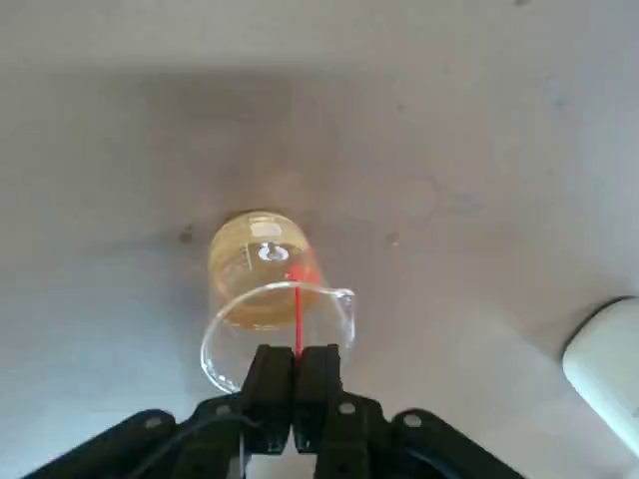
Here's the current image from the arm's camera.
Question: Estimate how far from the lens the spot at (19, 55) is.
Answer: 18.8 cm

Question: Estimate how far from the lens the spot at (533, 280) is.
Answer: 35.9 cm

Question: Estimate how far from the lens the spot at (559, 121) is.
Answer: 28.1 cm

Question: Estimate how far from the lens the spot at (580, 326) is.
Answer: 41.3 cm

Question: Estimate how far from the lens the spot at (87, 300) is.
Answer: 26.0 cm

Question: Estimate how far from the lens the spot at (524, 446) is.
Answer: 51.8 cm

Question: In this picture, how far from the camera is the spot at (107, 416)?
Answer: 31.5 cm

